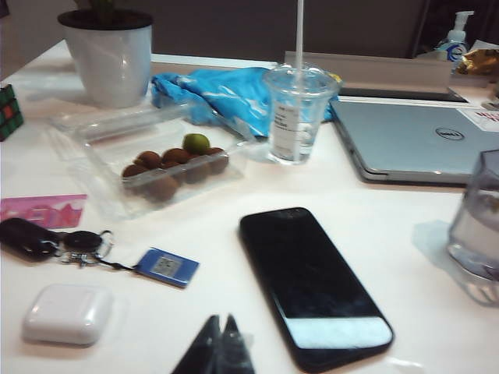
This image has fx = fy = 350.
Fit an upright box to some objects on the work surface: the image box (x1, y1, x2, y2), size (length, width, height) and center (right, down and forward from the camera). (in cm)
- white earbuds case: [23, 284, 113, 345]; [5.1, 3.7, 2.1]; [-12.8, 9.4, 25.9] cm

